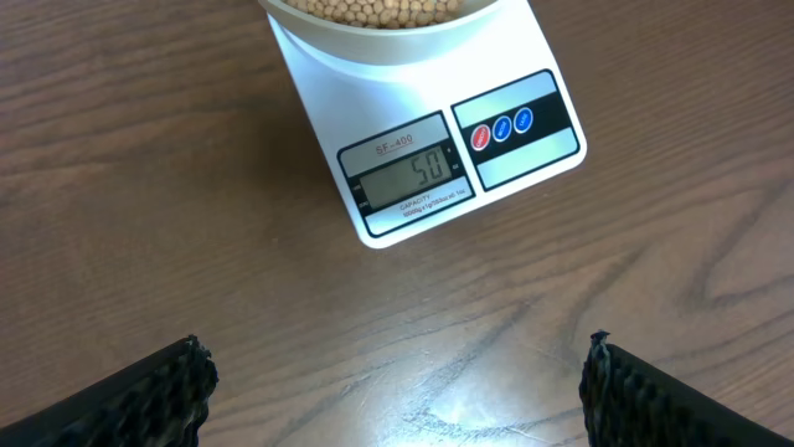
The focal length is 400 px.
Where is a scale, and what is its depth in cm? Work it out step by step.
Pixel: (450, 129)
Opposite edges: (318, 136), (546, 42)
Span in pixels = sqrt((546 - 318)**2 + (136 - 42)**2) = 247 px
True span ~ 14.9 cm
Depth = focal length * true span / span in pixels = 400 * 14.9 / 247 = 24.1 cm
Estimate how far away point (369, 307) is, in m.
0.244
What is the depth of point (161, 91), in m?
0.250
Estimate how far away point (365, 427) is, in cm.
23.7
